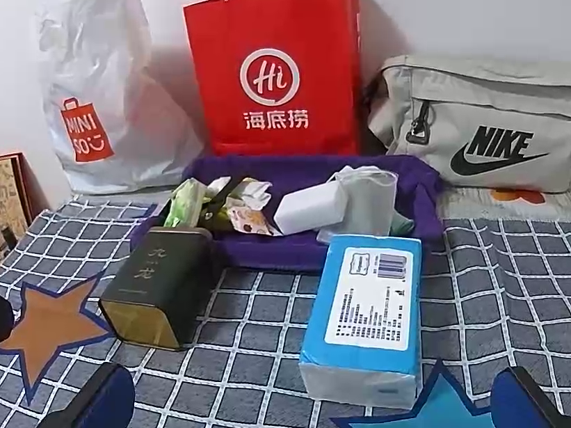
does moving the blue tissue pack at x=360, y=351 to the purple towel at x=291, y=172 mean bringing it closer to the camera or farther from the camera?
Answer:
Farther
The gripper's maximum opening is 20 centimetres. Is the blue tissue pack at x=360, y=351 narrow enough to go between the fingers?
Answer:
Yep
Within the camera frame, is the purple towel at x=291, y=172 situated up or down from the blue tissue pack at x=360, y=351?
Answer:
Up
